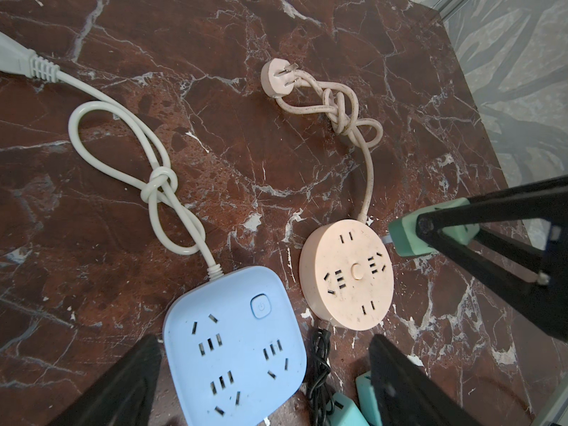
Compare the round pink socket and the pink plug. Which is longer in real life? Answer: round pink socket
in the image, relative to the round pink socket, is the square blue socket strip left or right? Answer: left
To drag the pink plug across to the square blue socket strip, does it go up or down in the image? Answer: down
